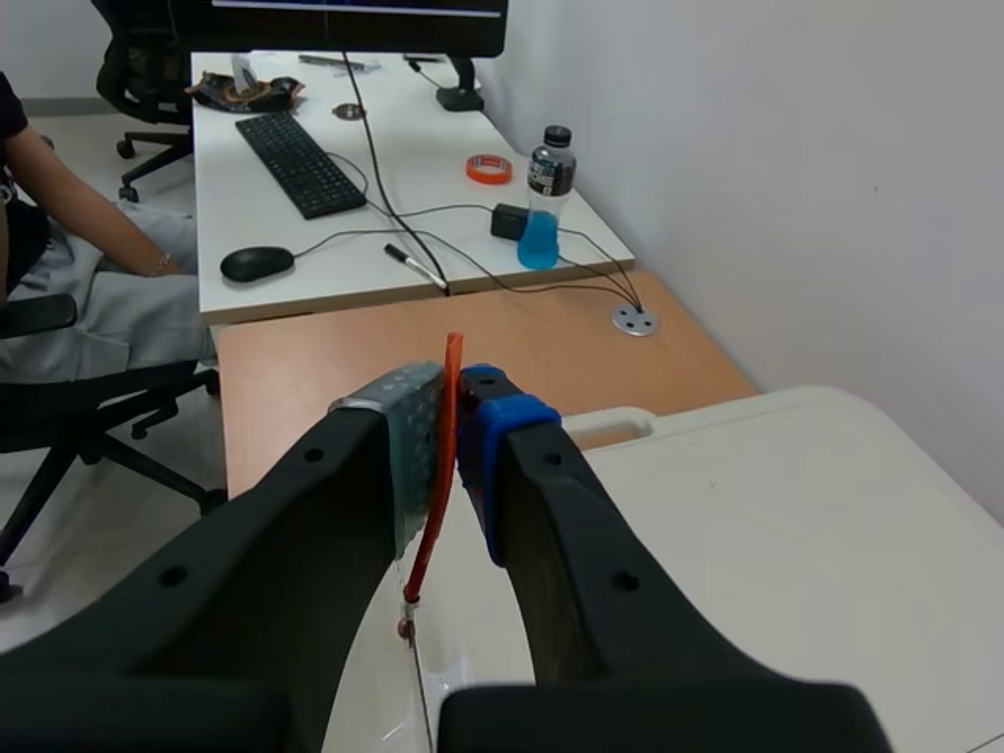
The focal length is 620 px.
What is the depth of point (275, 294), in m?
0.872
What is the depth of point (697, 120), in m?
0.858
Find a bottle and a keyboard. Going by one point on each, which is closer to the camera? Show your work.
Bottle: at (552, 163), depth ≈ 87.8 cm
Keyboard: at (322, 192), depth ≈ 105.8 cm
Depths: 87.8 < 105.8
Closer to the camera: bottle
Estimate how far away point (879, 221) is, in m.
0.640
